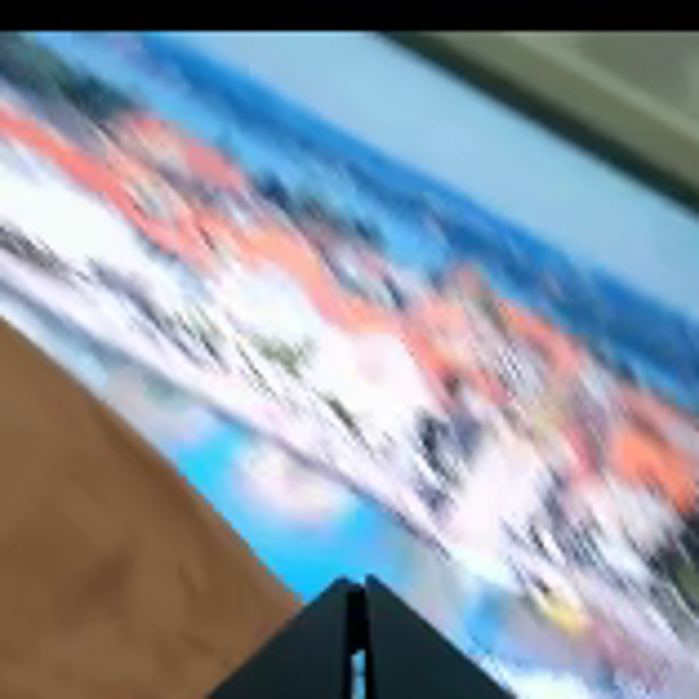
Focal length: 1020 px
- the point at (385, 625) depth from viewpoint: 17 centimeters
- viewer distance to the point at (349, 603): 18 centimeters
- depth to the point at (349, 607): 18 centimeters
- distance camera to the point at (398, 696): 15 centimeters
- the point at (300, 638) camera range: 16 centimeters
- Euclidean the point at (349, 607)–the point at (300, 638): 2 centimeters
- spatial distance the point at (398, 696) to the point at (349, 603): 3 centimeters
